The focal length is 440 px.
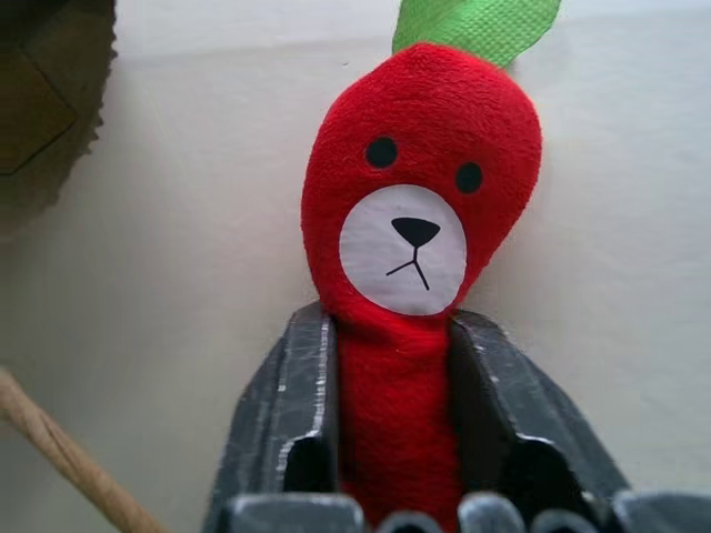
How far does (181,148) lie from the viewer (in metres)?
0.135

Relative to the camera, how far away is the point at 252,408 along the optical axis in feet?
0.212

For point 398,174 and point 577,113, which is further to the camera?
point 577,113

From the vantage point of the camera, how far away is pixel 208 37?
0.504ft

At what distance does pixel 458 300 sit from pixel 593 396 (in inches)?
1.53

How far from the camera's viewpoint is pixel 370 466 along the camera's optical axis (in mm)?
79

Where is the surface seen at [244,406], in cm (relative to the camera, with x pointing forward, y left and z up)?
(6.5, 1.6, -2.1)

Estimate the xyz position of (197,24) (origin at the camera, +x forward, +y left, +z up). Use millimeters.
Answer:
(157, 56, 88)

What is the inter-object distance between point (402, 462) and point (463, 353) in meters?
0.022

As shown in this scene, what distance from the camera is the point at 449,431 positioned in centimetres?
8.0

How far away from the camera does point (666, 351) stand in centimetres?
9.7

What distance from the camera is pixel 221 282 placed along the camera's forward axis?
0.116 m

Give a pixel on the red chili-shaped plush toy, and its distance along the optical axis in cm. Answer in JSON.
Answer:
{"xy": [423, 200], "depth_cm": 8.6}

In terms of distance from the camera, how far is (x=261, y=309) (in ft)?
0.365

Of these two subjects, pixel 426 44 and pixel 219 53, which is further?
pixel 219 53

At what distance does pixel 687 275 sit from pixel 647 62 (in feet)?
0.211

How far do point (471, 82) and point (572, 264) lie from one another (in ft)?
0.169
